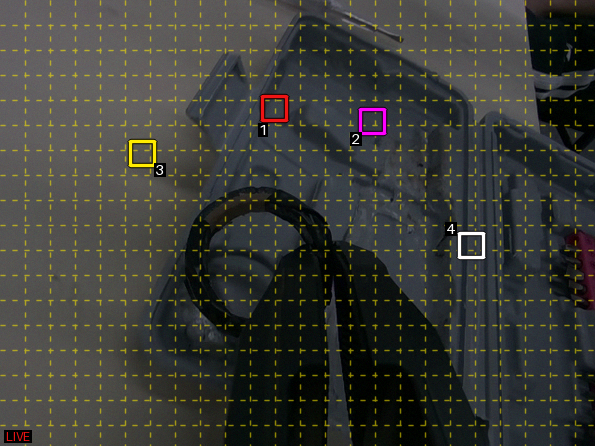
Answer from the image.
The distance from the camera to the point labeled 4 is 6.6 inches.
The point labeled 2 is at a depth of 8.2 inches.
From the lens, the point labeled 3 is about 6.4 inches away.
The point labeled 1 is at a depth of 7.3 inches.
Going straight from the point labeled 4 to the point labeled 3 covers 6.1 inches.
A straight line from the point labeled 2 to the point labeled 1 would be 2.3 inches long.
